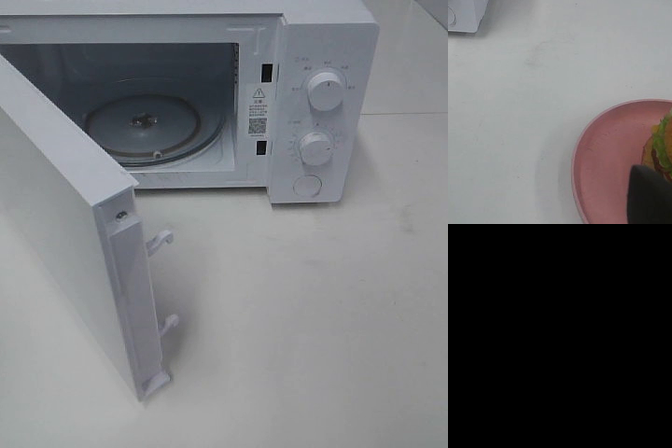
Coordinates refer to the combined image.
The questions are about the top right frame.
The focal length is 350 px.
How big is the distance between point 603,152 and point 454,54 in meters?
0.25

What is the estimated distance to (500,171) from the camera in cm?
38.1

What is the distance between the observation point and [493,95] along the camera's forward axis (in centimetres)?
44.7

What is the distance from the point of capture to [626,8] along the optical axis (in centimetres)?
58.2

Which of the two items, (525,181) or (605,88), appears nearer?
(525,181)

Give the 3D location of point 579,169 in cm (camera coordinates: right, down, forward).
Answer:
(2.1, 6.1, 38.6)

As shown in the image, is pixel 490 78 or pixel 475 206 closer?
pixel 475 206

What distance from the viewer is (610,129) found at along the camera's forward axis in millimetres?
421

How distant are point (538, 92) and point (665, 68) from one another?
18.3 centimetres

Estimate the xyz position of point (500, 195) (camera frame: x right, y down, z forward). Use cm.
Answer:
(-6.2, 8.6, 36.4)

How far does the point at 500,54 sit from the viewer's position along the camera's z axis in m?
0.50

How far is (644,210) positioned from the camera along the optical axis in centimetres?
11.2

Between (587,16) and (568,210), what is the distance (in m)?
0.32

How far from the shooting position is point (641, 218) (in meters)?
0.11

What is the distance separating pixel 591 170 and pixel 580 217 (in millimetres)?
53

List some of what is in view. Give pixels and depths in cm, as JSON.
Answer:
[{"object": "pink plate", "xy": [607, 167], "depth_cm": 39.2}]

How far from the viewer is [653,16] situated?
574 mm

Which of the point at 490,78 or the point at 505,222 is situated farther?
the point at 490,78
